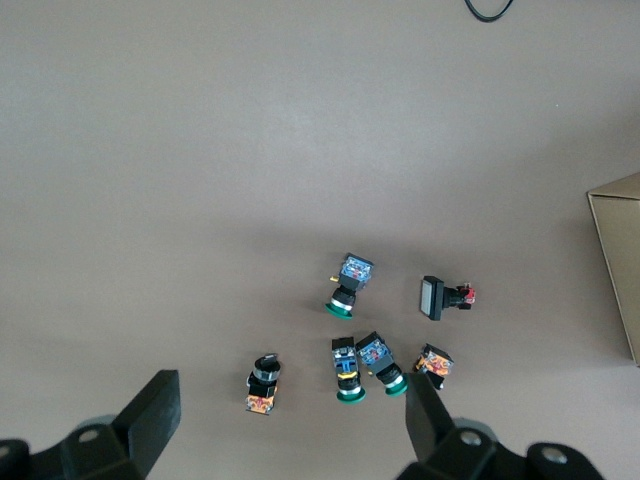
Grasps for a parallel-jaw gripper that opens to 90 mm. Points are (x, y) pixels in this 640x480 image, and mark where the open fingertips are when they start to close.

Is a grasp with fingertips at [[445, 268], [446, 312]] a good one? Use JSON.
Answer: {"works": true}

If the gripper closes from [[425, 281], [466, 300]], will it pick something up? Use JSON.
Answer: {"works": false, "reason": "slips"}

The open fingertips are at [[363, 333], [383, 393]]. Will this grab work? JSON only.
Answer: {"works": true}

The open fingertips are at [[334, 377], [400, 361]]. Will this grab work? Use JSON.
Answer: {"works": true}

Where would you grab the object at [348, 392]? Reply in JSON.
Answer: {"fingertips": [[333, 369], [400, 358]]}

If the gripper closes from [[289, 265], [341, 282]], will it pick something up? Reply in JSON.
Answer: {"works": false, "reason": "finger_hits_object"}

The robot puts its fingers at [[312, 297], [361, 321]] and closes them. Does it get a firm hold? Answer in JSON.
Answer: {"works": true}

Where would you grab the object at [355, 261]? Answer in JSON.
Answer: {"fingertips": [[323, 274], [368, 292]]}

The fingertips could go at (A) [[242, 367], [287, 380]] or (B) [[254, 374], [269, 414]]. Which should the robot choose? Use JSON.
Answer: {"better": "A", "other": "finger_hits_object"}

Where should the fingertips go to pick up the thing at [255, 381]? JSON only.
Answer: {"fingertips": [[241, 376], [284, 385]]}

